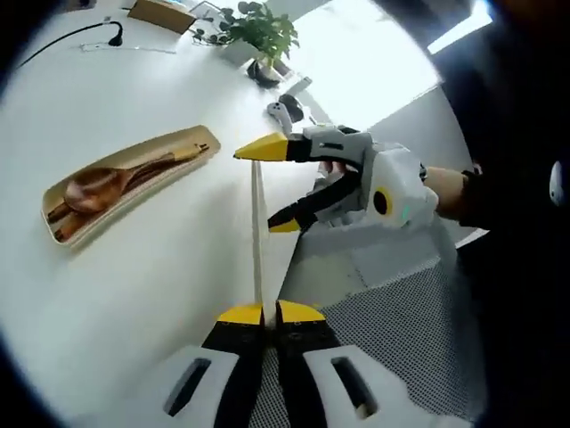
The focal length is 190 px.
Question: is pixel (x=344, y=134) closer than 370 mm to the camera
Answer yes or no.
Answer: Yes

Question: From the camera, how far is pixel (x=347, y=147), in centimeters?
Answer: 16.7 cm

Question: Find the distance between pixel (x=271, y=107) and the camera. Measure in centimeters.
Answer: 59.4 cm

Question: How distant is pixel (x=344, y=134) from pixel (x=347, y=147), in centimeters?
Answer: 1.4 cm

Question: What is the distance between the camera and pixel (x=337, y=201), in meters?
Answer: 0.206 m

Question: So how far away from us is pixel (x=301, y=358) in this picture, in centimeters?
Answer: 5.2 cm

